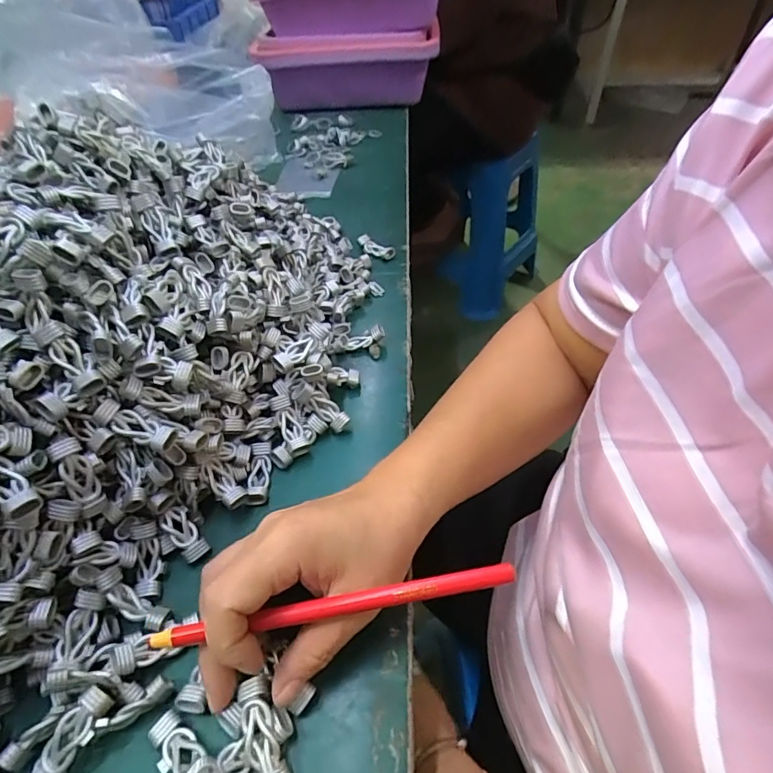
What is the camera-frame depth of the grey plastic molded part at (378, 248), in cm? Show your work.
Edges: (357, 239), (394, 257)
True size across the view ≈ 4.4 cm
Apparent size = √((394 − 357)² + (257 − 239)²) = 41 px
Focal length ≈ 480 px
Distance from the camera = focal length × true size / apparent size = 480 × 4.4 / 41 = 51.5 cm
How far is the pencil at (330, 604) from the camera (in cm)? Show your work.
Edges: (147, 643), (515, 572)
True size across the view ≈ 17.3 cm
Apparent size = √((515 − 147)² + (643 − 572)²) = 375 px
Distance from the camera = focal length × true size / apparent size = 480 × 17.3 / 375 = 22.1 cm
